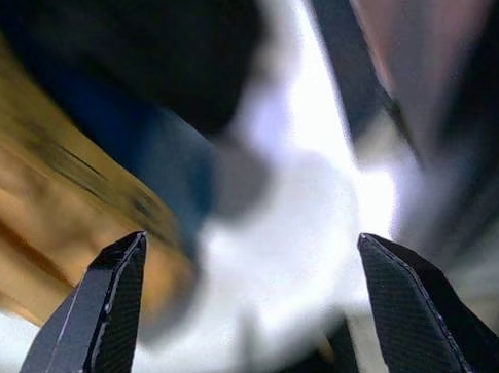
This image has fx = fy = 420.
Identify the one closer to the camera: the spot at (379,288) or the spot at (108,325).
The spot at (108,325)

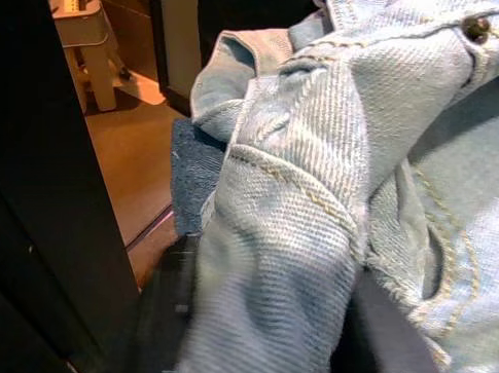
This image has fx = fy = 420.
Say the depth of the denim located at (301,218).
0.068 metres

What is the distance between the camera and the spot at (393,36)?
0.092 metres

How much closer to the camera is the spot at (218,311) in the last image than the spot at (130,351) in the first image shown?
0.025 metres

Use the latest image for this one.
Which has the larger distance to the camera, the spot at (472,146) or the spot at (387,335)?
The spot at (472,146)

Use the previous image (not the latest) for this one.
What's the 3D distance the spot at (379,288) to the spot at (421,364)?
0.026 metres

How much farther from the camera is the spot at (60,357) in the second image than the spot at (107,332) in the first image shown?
0.386 metres

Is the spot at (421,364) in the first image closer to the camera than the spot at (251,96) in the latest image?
Yes

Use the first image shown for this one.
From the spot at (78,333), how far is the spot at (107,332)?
0.005 metres

